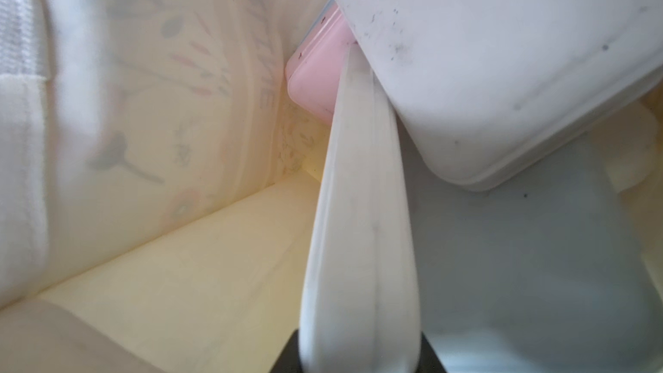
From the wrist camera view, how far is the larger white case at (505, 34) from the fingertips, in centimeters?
10.6 cm from the fingertips.

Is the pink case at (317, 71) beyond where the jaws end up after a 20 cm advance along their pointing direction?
Nope.

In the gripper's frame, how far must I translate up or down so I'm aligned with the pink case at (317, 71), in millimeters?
The gripper's vertical error to the pink case at (317, 71), expressed in its own frame, is 63 mm up.

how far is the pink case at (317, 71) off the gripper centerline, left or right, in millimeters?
26 mm to the left to line up with the pink case at (317, 71).

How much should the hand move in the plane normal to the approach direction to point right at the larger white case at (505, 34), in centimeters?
To center the larger white case at (505, 34) on the tool axis, the gripper moves 4.8 cm to the right and 8.5 cm up.

